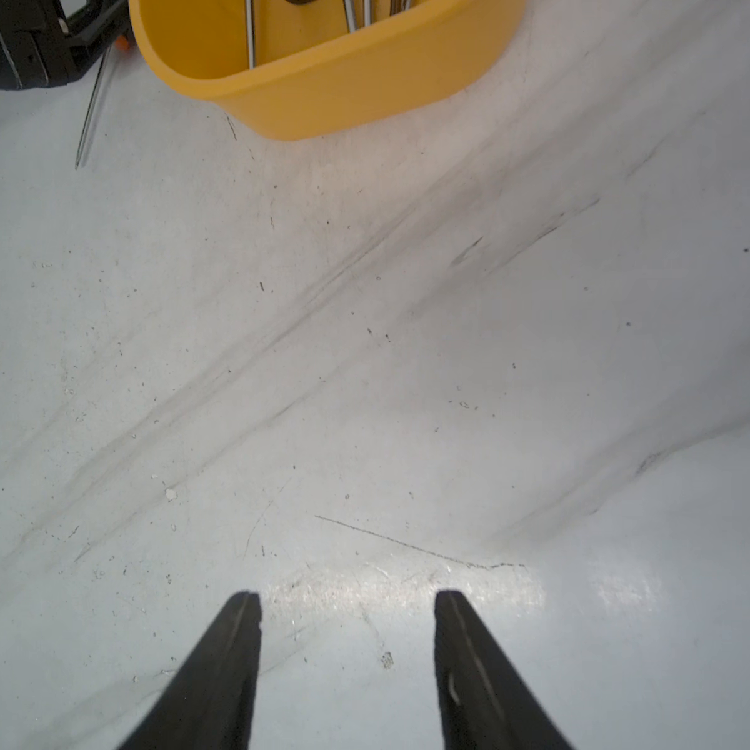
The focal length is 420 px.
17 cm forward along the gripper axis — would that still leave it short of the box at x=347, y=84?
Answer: No
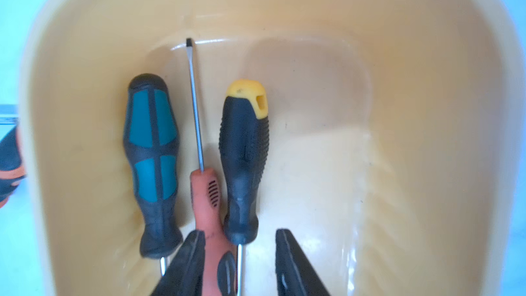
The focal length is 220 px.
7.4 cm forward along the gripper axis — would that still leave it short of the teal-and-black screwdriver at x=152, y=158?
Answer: No
